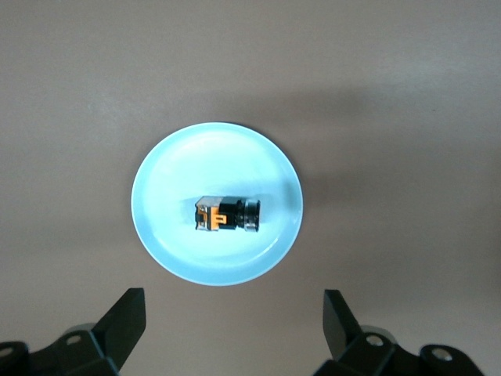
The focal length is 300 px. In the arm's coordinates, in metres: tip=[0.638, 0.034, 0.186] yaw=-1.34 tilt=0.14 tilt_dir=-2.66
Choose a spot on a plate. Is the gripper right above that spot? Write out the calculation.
Plate: at (168, 235)
Spot straight below the gripper: (237, 219)
Gap right in the image ≈ -0.080 m
Gap up in the image ≈ -0.027 m
Image right, in the arm's axes = (cos(yaw), sin(yaw)) = (cos(-1.34), sin(-1.34)) = (0.229, -0.973)
Image up, in the arm's axes = (-sin(yaw), cos(yaw)) = (0.973, 0.229)
Move = gap right × image right + gap up × image up = -0.080 × (0.229, -0.973) + (-0.027) × (0.973, 0.229) = (-0.045, 0.072) m
New position = tip + move = (0.638, 0.034) + (-0.045, 0.072) = (0.593, 0.106) m
Length of the move = √((-0.045)² + 0.072²) = 0.085 m
Lined up (within 0.02 m)? 0.085 ≥ 0.02, so no
